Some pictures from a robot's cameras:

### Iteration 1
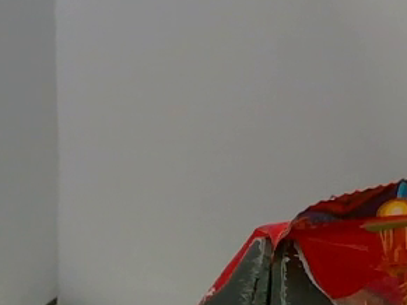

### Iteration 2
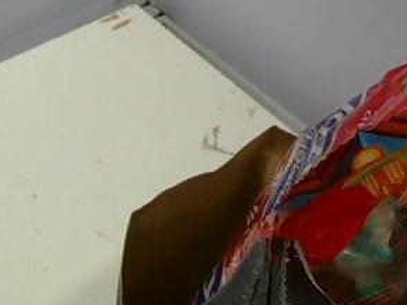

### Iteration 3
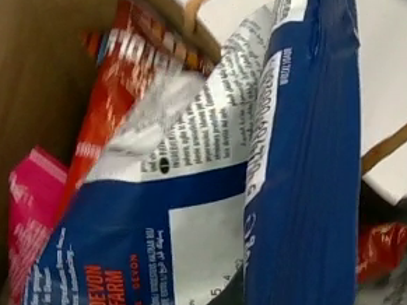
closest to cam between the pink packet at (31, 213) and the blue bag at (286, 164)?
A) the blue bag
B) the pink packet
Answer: A)
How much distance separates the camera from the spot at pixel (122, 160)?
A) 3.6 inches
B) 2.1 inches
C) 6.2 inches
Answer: C)
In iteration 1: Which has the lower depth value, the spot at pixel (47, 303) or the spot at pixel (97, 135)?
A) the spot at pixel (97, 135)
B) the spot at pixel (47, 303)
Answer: A)
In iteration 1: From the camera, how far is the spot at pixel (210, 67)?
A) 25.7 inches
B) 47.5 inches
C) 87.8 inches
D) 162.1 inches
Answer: A)
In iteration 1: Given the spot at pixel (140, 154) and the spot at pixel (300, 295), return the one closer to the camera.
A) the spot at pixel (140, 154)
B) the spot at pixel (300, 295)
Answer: B)
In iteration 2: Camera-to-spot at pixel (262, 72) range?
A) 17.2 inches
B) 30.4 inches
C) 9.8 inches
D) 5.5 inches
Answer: B)
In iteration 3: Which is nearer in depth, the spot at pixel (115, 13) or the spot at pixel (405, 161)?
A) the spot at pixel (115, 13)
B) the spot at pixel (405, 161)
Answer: A)
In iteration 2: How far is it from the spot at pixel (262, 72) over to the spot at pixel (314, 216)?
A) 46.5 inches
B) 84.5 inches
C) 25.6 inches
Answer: C)
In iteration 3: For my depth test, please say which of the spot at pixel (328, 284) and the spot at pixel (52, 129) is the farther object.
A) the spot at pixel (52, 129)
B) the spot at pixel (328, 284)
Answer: A)
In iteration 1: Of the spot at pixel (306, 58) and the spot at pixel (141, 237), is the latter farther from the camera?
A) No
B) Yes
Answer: B)
